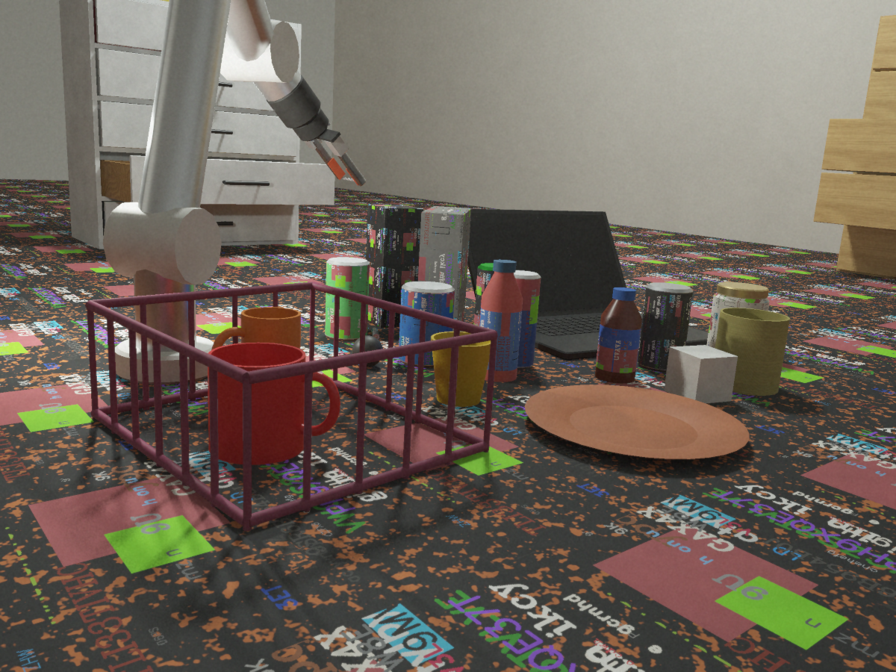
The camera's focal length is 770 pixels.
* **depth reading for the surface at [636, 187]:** 376.6 centimeters.
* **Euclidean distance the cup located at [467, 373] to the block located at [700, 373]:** 30.2 centimeters.
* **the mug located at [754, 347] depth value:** 100.7 centimeters.
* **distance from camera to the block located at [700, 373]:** 95.7 centimeters.
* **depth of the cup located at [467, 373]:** 88.7 centimeters.
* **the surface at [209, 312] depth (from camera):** 132.3 centimeters.
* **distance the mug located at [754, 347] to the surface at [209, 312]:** 87.6 centimeters.
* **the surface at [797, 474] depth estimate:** 75.8 centimeters.
